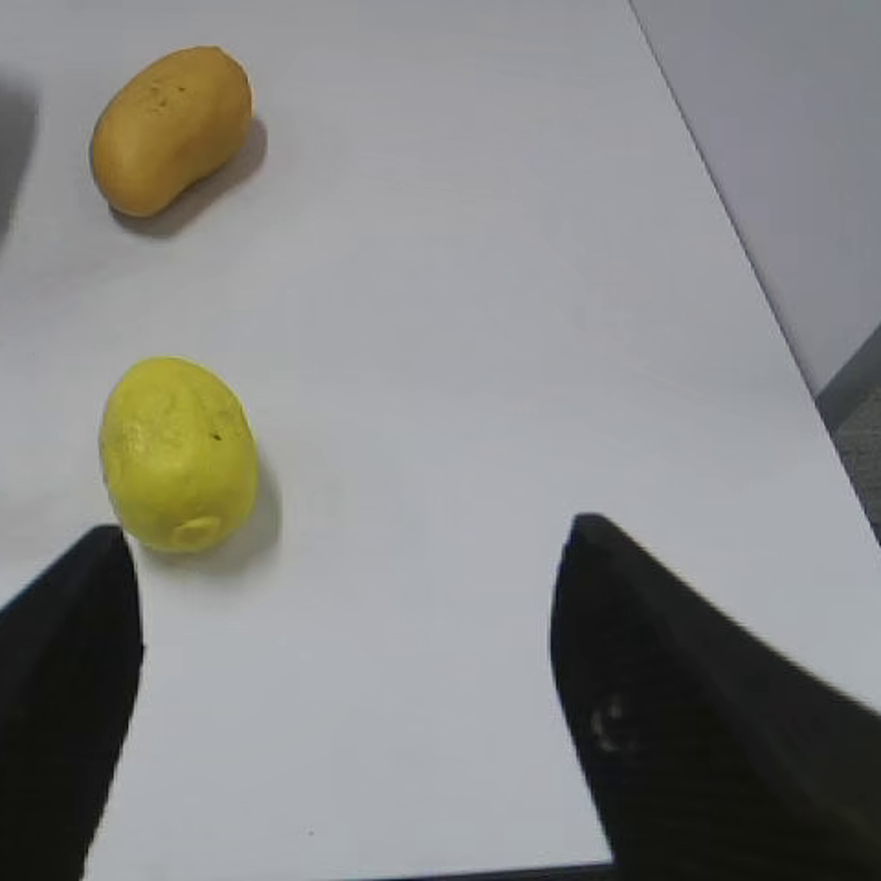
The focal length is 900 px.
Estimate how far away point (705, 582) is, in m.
0.366
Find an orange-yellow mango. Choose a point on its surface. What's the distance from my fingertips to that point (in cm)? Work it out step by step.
Where the fingertips would meet: pixel (353, 596), depth ≈ 12.1 cm
Orange-yellow mango: pixel (171, 131), depth ≈ 46.3 cm
Ahead = object depth - fingertip depth = 46.3 - 12.1 = 34.2 cm
Right of the fingertips ≈ -9.6 cm
Down from the fingertips ≈ -16.7 cm
Total distance = √(ahead² + right² + down²) = √(34.2² + (-9.6)² + (-16.7)²) = 39.3 cm
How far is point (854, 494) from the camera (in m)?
0.397
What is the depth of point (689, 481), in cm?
39.6
